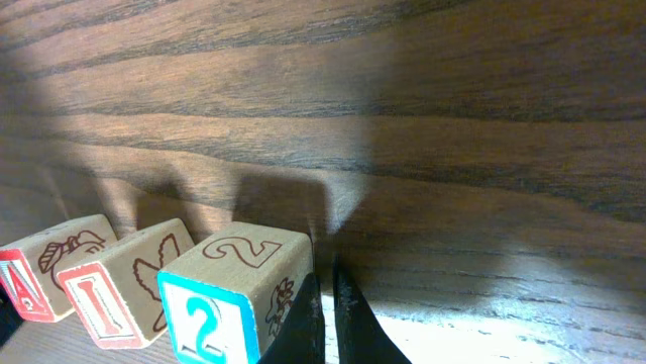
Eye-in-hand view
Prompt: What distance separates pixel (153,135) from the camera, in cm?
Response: 11 centimetres

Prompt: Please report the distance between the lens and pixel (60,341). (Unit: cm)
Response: 20 centimetres

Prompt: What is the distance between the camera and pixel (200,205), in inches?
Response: 4 inches

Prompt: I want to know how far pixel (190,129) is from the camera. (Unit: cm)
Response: 10 centimetres

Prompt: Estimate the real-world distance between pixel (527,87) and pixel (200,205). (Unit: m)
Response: 0.10 metres

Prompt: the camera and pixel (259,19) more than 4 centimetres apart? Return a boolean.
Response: true

